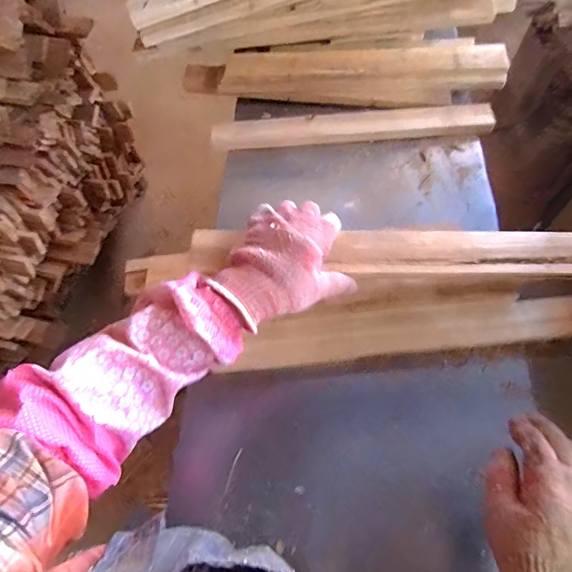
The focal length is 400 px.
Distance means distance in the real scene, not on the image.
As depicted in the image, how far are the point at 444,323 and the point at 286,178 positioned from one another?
1.099ft

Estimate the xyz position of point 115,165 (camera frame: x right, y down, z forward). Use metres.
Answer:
(-0.648, -0.457, 1.511)

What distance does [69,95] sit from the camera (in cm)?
119.6

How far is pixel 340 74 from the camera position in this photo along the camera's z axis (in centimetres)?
68.9

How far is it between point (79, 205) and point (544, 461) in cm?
139.2

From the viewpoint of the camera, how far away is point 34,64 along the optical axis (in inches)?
41.80

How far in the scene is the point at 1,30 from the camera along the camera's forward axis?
37.77 inches

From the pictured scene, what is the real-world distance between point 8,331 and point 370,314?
1.205 metres

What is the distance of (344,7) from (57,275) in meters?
1.131

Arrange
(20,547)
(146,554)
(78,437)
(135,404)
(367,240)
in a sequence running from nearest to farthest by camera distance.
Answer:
(20,547) < (146,554) < (78,437) < (135,404) < (367,240)

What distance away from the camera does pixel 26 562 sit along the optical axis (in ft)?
0.737

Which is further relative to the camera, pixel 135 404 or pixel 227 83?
pixel 227 83

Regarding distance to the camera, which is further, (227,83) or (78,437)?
(227,83)

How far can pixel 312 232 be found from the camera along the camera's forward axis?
376 mm

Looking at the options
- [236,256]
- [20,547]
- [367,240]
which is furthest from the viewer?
[367,240]

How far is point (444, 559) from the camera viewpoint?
42.2 centimetres

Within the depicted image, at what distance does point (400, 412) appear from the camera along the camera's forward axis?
0.485 metres

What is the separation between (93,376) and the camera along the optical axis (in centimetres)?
31.8

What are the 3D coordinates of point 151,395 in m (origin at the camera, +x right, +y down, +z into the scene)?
(-0.119, 0.097, 0.352)

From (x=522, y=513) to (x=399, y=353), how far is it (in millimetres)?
217

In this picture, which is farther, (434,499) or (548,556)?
(434,499)

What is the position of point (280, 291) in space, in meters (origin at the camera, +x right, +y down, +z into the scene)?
(-0.005, 0.005, 0.366)

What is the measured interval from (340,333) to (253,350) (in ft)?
0.376
